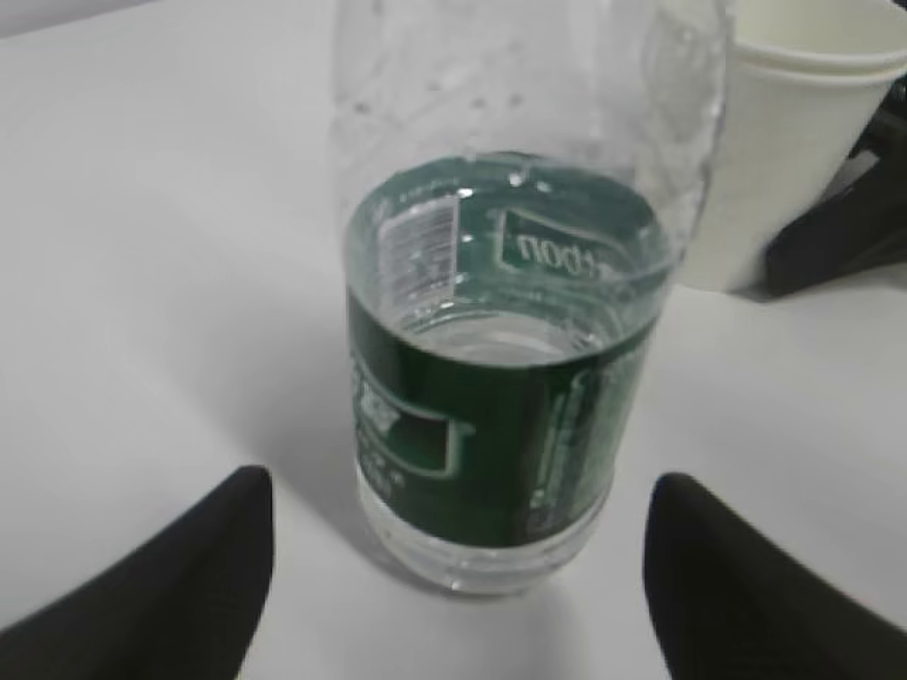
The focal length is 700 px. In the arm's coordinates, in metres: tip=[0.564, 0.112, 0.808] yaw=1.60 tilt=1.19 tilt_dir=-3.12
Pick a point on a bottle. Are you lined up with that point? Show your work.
Bottle: at (503, 411)
Going straight down, the gripper lands at: (466, 500)
Gap right in the image ≈ 0.005 m
Gap up in the image ≈ 0.004 m
Image right, in the arm's axes = (cos(yaw), sin(yaw)) = (cos(1.60), sin(1.60)) = (-0.029, 1.000)
Image up, in the arm's axes = (-sin(yaw), cos(yaw)) = (-1.000, -0.029)
Move = gap right × image right + gap up × image up = 0.005 × (-0.029, 1.000) + 0.004 × (-1.000, -0.029) = (-0.004, 0.005) m
Goal = tip + move = (0.564, 0.112) + (-0.004, 0.005) = (0.560, 0.117) m
Length of the move = √((-0.004)² + 0.005²) = 0.006 m
Lined up (within 0.02 m)? 0.006 < 0.02, so yes
